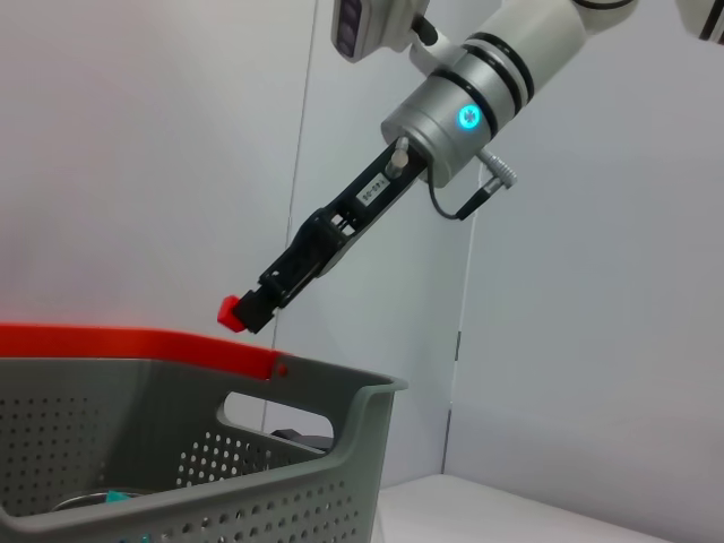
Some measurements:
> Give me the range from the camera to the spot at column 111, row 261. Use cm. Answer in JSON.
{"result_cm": 54.0}
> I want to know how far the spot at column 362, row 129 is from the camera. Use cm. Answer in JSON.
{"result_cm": 77.4}
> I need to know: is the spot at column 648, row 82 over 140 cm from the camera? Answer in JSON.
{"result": false}
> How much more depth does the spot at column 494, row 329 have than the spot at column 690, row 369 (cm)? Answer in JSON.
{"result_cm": 14.3}
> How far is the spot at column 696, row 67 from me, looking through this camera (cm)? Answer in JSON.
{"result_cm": 86.1}
